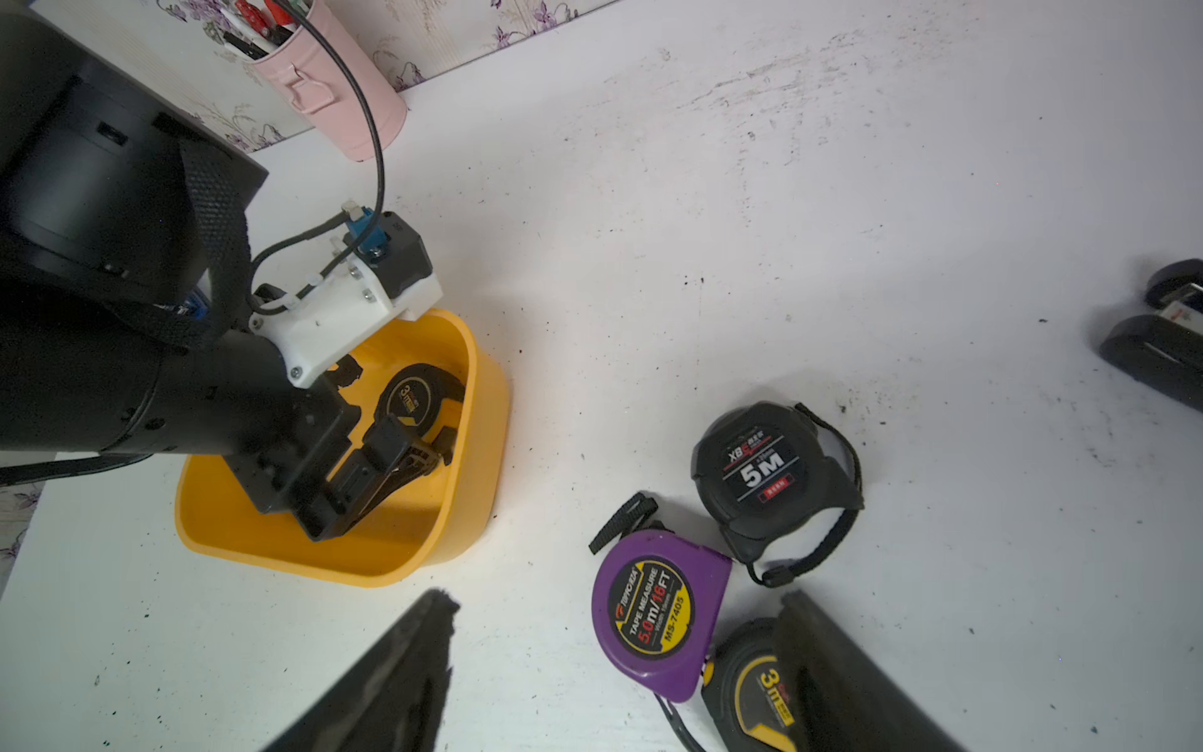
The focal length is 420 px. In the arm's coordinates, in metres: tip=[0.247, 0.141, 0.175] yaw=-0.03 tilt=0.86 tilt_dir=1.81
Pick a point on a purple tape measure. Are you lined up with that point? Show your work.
Purple tape measure: pixel (656, 612)
Where the gripper would land, going straight down: (688, 574)
Gap right in the picture ~ -0.017 m
Gap up in the picture ~ -0.017 m
Picture right, in the arm's axes = (cos(yaw), sin(yaw)) = (cos(-0.03), sin(-0.03)) = (1.000, -0.030)
Picture up, in the arm's axes = (-sin(yaw), cos(yaw)) = (0.030, 1.000)
Move = gap right * picture right + gap up * picture up = -0.017 * (1.000, -0.030) + (-0.017) * (0.030, 1.000) = (-0.018, -0.016) m
Goal = tip + move = (0.247, 0.141) + (-0.018, -0.016) = (0.229, 0.125) m
Length of the move = sqrt((-0.018)**2 + (-0.016)**2) = 0.024 m
Lined up (within 0.02 m)? 0.024 >= 0.02, so no
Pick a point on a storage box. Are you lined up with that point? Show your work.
Storage box: pixel (483, 456)
Where the gripper would land, going straight down: (688, 574)
Gap right in the picture ~ -0.127 m
Gap up in the picture ~ 0.062 m
Picture right, in the arm's axes = (cos(yaw), sin(yaw)) = (cos(-0.03), sin(-0.03)) = (1.000, -0.030)
Picture up, in the arm's axes = (-sin(yaw), cos(yaw)) = (0.030, 1.000)
Move = gap right * picture right + gap up * picture up = -0.127 * (1.000, -0.030) + 0.062 * (0.030, 1.000) = (-0.125, 0.066) m
Goal = tip + move = (0.247, 0.141) + (-0.125, 0.066) = (0.122, 0.207) m
Length of the move = sqrt((-0.125)**2 + 0.066**2) = 0.141 m
Lined up (within 0.02 m)? 0.141 >= 0.02, so no
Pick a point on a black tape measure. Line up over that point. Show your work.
Black tape measure: pixel (767, 476)
Where the gripper would land, going straight down: (688, 574)
Gap right in the picture ~ 0.045 m
Gap up in the picture ~ 0.044 m
Picture right, in the arm's axes = (cos(yaw), sin(yaw)) = (cos(-0.03), sin(-0.03)) = (1.000, -0.030)
Picture up, in the arm's axes = (-sin(yaw), cos(yaw)) = (0.030, 1.000)
Move = gap right * picture right + gap up * picture up = 0.045 * (1.000, -0.030) + 0.044 * (0.030, 1.000) = (0.046, 0.043) m
Goal = tip + move = (0.247, 0.141) + (0.046, 0.043) = (0.293, 0.184) m
Length of the move = sqrt(0.046**2 + 0.043**2) = 0.063 m
Lined up already (within 0.02 m)? 0.063 >= 0.02, so no
